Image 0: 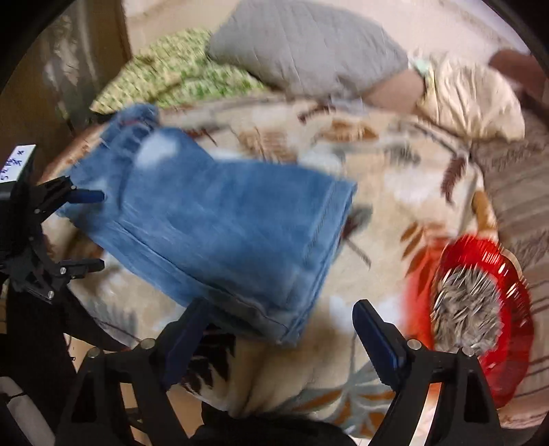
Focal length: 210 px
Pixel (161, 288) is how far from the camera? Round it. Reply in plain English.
Measured from the camera, pixel (161, 288) is 18 centimeters away.
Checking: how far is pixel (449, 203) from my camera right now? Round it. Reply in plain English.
From the lens, pixel (449, 203) is about 25 centimeters away.
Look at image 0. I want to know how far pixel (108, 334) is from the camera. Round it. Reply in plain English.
Pixel (108, 334) appears at a camera distance of 17 centimeters.
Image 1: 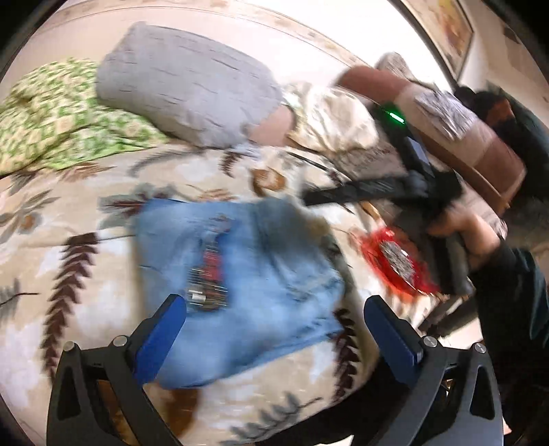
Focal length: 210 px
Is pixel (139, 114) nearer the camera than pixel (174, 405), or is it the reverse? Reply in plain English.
Comparing pixel (139, 114) and pixel (174, 405), the smaller distance from the camera belongs to pixel (174, 405).
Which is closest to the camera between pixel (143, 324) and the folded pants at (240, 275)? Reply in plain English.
Comparing how far pixel (143, 324) and the folded pants at (240, 275) are from the camera, the nearer is pixel (143, 324).
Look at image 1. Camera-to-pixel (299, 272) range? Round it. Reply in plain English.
Pixel (299, 272) appears at a camera distance of 21 centimeters.
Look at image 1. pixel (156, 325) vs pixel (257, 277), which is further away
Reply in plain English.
Of pixel (156, 325) and pixel (257, 277), the one sitting further away is pixel (257, 277).
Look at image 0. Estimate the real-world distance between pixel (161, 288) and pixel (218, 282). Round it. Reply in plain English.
The distance separating pixel (161, 288) and pixel (218, 282) is roughly 7 centimeters.
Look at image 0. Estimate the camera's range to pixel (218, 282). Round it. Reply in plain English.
The depth of pixel (218, 282) is 17 centimeters.
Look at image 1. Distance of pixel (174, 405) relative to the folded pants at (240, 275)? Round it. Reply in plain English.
A straight line from the folded pants at (240, 275) to pixel (174, 405) would be 15 centimeters long.
